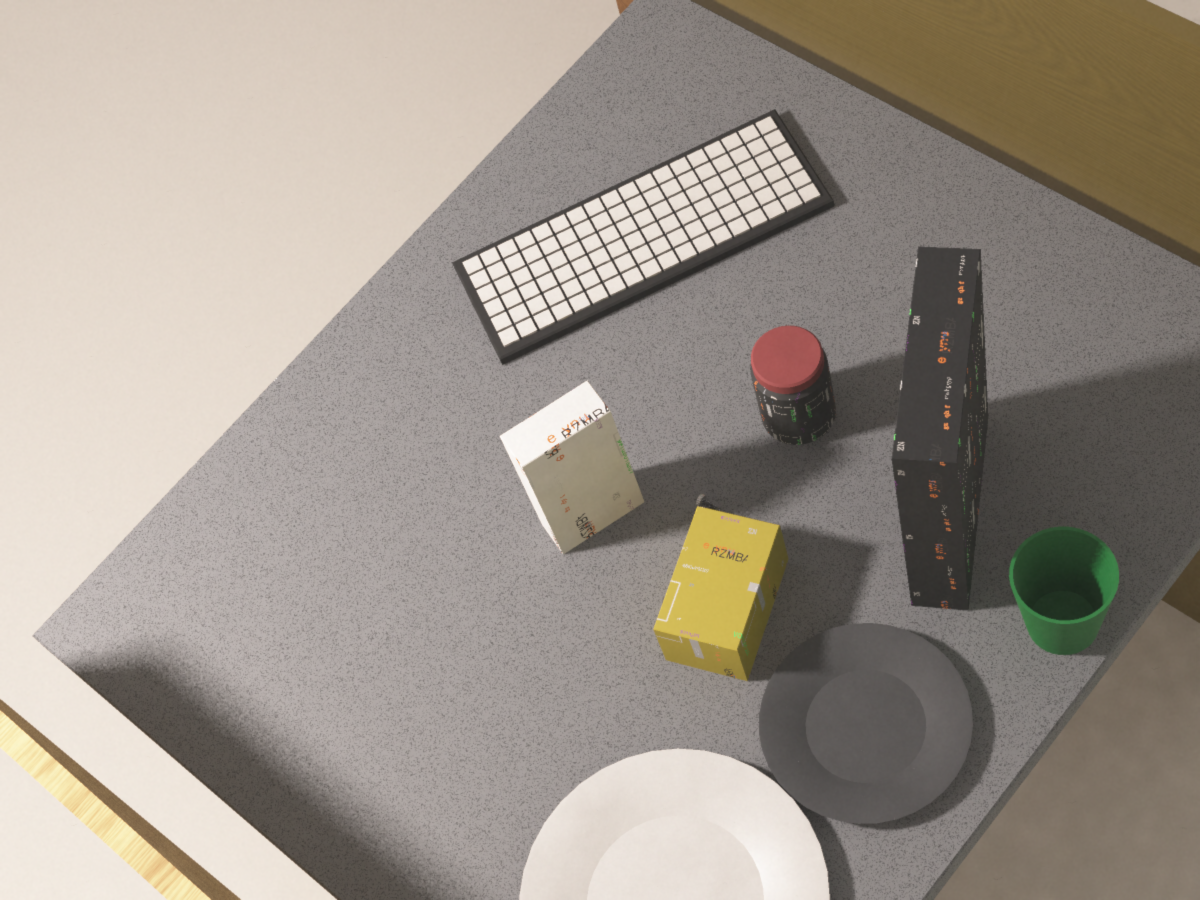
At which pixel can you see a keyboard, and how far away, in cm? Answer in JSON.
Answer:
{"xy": [641, 235], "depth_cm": 198.1}

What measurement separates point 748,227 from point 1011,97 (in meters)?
0.276

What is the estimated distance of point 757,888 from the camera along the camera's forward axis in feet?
5.447

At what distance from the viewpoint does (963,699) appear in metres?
1.693

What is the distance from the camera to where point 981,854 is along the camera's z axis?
2.463m

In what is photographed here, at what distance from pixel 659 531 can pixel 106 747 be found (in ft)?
3.993

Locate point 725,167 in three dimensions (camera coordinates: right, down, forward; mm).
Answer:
(124, -279, 1998)

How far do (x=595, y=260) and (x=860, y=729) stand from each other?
54.5 cm

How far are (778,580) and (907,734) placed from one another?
180mm

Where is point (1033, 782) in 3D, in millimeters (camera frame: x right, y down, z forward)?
(533, 409, 2493)

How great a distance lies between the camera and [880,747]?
169.8 cm

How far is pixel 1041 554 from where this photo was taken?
168.5 centimetres

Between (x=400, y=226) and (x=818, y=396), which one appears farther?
(x=400, y=226)

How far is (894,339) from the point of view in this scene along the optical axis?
1888 mm

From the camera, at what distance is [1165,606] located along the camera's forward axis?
256.9 cm

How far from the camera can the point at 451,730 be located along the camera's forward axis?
1.783 m

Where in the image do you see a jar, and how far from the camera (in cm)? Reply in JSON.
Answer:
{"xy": [793, 385], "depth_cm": 176.2}

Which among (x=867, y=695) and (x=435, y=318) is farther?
(x=435, y=318)

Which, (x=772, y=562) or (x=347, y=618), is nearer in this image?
(x=772, y=562)
